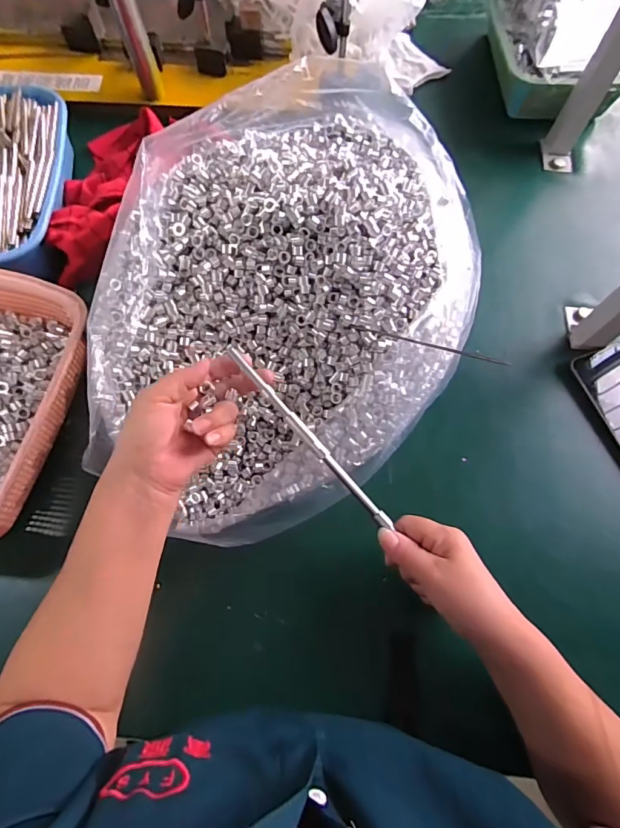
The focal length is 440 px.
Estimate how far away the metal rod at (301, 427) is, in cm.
38.7
